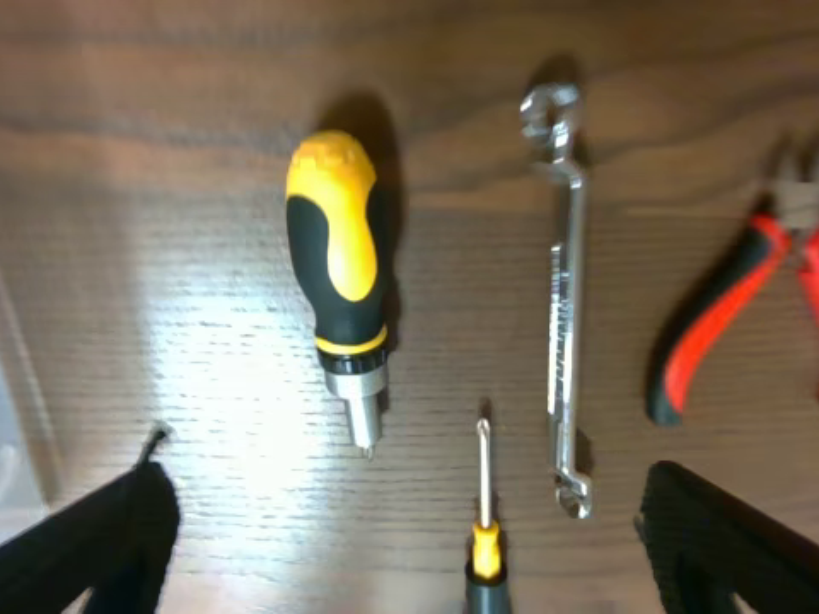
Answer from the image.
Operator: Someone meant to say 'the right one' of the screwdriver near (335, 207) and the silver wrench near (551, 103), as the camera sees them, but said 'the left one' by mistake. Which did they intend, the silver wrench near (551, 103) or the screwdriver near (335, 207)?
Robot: the silver wrench
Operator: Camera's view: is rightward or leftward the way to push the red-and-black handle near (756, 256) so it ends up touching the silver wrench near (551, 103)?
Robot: leftward
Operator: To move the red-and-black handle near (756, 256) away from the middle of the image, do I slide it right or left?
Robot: right
